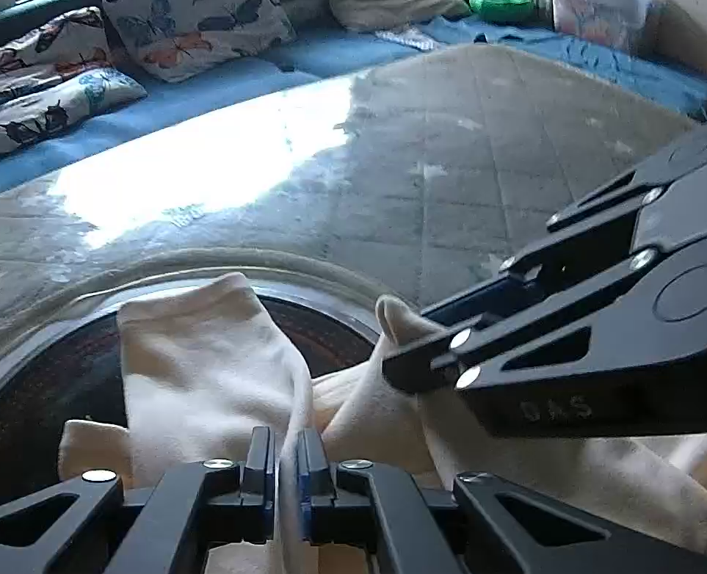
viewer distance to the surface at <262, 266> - 32 centimeters
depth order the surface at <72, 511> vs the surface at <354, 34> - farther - The surface at <354, 34>
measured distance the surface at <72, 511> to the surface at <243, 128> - 44 centimeters
